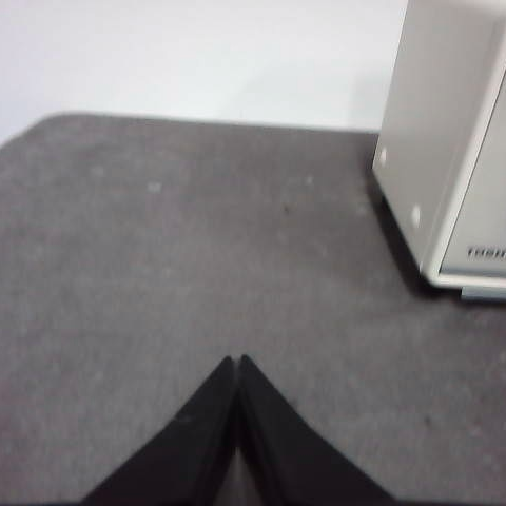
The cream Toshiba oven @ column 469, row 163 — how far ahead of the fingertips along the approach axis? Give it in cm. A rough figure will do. roughly 19 centimeters
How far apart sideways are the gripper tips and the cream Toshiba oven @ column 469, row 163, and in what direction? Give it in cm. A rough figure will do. 14 centimeters to the right
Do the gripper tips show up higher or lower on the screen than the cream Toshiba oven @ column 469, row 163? lower
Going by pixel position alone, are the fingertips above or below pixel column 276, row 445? above
